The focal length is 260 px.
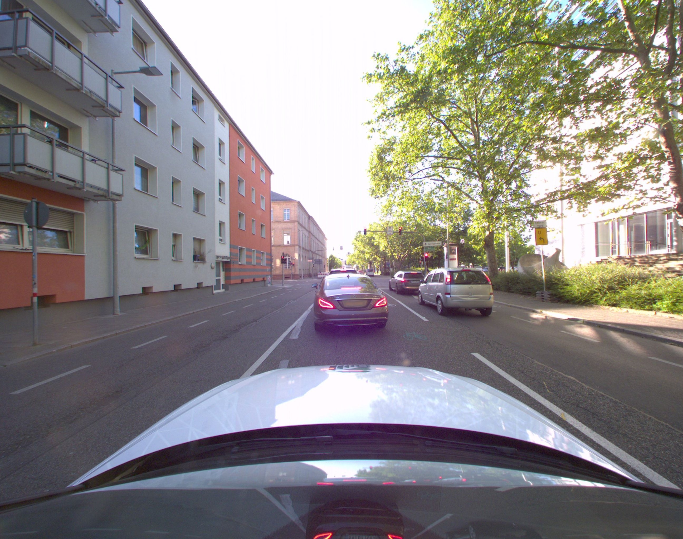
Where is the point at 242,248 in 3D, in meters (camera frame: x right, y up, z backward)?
(-8.50, 1.58, -20.88)

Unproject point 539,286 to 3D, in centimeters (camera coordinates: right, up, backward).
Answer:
(886, -84, -1172)

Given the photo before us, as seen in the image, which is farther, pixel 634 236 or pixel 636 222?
pixel 636 222

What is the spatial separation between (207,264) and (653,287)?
1922cm

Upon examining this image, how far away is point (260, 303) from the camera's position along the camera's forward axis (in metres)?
12.7

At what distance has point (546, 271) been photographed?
1297 centimetres

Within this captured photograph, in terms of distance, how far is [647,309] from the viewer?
7616 mm

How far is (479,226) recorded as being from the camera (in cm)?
1626

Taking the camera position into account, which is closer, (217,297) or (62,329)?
(62,329)

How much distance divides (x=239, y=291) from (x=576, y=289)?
1939 centimetres

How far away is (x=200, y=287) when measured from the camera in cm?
1502

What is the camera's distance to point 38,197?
7013 mm

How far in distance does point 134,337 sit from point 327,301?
504 centimetres

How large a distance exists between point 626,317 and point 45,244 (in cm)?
1690

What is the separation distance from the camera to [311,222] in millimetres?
58747

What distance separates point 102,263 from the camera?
8.84m

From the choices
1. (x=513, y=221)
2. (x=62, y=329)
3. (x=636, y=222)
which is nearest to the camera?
(x=62, y=329)

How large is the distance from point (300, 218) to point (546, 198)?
38.9 meters

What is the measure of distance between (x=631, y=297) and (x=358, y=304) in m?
8.91

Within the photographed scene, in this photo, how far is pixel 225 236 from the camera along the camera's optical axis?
17751mm

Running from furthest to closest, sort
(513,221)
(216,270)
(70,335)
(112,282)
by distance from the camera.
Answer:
1. (513,221)
2. (216,270)
3. (112,282)
4. (70,335)

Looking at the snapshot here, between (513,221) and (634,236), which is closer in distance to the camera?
(513,221)

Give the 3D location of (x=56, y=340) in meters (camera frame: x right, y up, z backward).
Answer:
(-6.75, -1.66, -5.95)
